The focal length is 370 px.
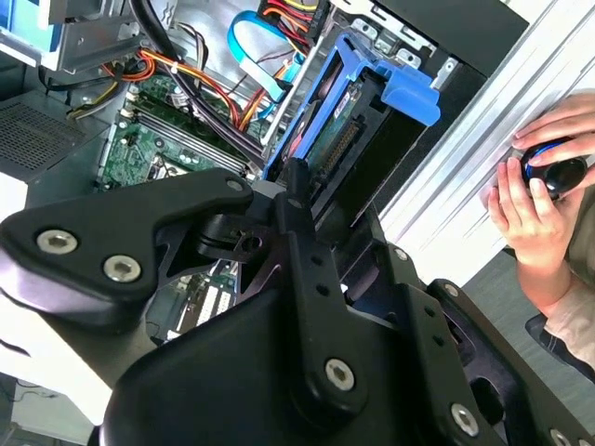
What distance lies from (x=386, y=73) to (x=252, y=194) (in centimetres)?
6.0

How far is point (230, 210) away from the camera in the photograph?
0.104m

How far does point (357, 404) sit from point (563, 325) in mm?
678

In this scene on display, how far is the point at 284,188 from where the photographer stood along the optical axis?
0.427ft

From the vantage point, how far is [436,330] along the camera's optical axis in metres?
0.089

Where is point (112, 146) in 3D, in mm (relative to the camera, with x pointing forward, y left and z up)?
(432, 217, 88)

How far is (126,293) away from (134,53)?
364 millimetres

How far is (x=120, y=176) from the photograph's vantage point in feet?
1.486

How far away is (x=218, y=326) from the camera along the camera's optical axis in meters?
0.071

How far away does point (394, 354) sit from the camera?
0.279 ft

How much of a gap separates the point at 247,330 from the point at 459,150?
0.432 meters

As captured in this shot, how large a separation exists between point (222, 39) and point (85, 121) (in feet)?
0.588

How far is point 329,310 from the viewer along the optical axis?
0.257ft

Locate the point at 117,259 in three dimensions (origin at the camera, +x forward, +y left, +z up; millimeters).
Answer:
(69, 34, -7)

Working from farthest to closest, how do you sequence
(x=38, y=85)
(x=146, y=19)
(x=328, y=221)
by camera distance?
(x=38, y=85), (x=146, y=19), (x=328, y=221)

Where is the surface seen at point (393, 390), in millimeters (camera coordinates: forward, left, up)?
(76, -20, -35)

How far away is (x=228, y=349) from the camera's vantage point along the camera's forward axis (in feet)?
0.222

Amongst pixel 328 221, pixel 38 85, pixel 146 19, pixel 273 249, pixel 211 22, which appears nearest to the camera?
pixel 273 249

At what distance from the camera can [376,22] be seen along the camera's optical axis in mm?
223

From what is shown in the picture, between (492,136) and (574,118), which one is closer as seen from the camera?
(574,118)

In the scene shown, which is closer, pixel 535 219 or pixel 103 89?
pixel 103 89

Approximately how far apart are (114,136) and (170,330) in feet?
0.783

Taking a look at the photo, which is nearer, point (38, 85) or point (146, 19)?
point (146, 19)
